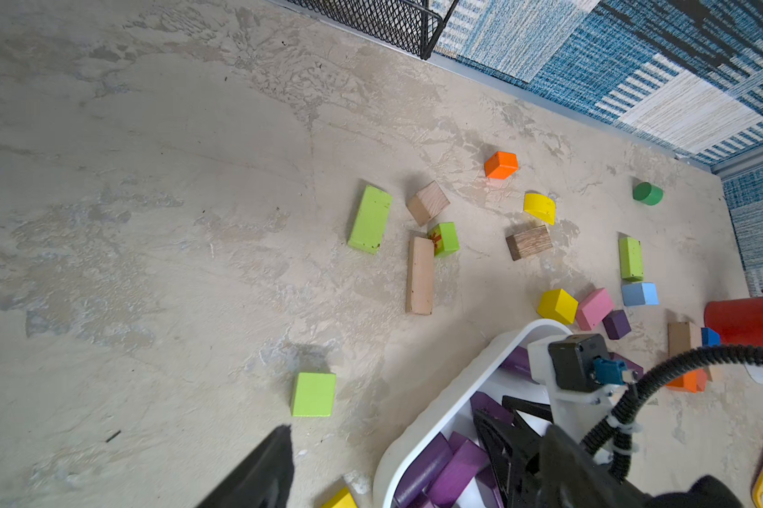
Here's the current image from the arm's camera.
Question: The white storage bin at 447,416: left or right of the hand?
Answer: right

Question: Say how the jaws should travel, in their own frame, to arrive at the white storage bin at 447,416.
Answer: right by 2.2 cm, down by 11.9 cm, forward by 10.1 cm

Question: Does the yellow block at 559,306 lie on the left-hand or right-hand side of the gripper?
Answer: right

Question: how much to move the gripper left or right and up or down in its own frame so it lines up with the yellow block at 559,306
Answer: right by 16.3 cm, down by 11.2 cm

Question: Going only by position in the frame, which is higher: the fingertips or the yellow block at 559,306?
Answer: the yellow block at 559,306

